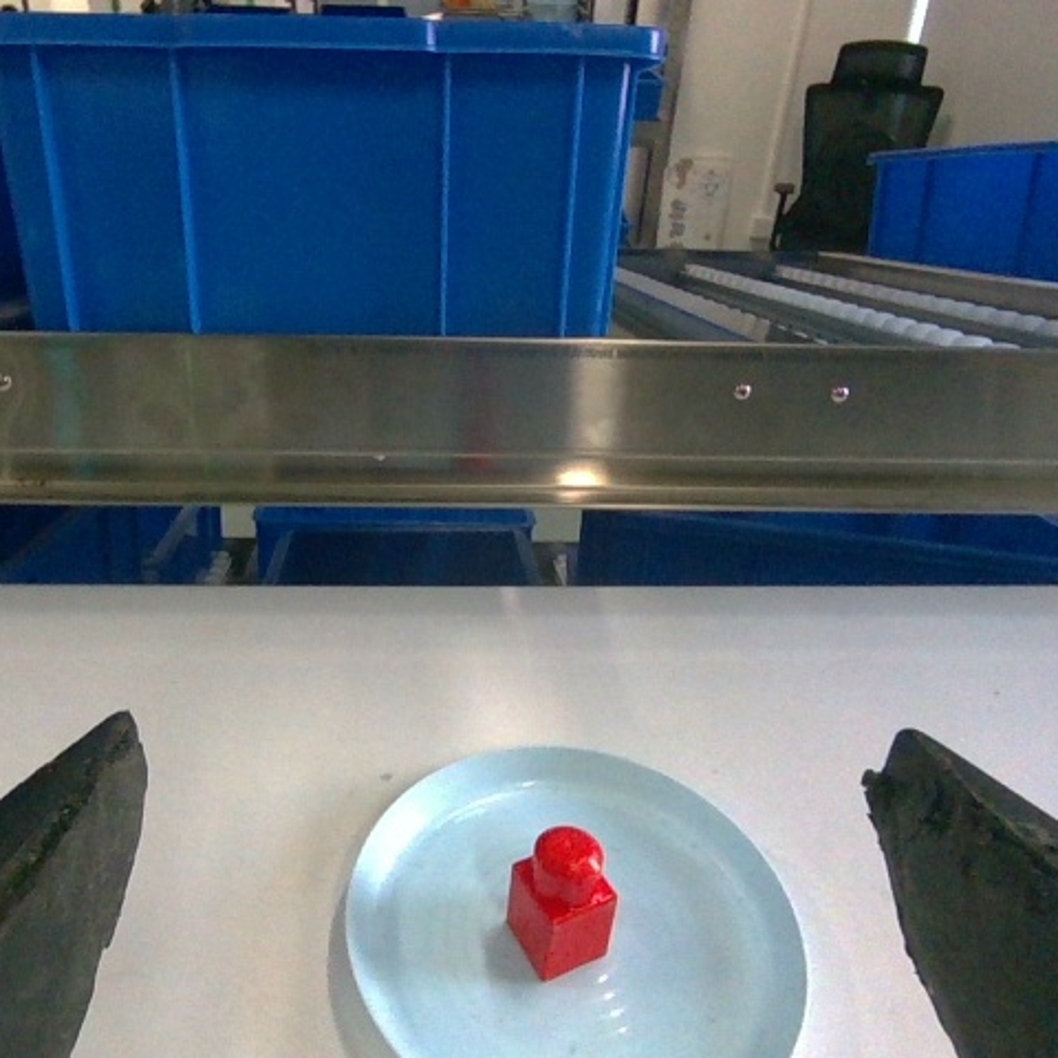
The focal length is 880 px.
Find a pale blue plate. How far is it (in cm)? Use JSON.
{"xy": [702, 970], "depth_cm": 34.4}
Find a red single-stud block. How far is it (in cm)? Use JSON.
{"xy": [563, 904], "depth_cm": 32.9}
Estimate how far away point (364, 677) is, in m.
0.510
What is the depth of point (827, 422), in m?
0.503
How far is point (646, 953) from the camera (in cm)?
35.1
